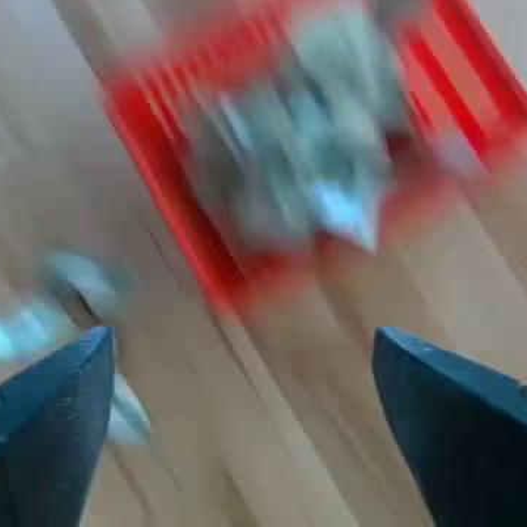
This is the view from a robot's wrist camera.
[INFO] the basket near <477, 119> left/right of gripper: Right.
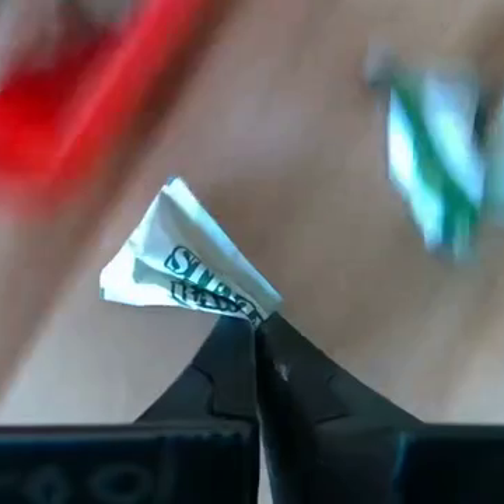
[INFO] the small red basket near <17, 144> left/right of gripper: Left.
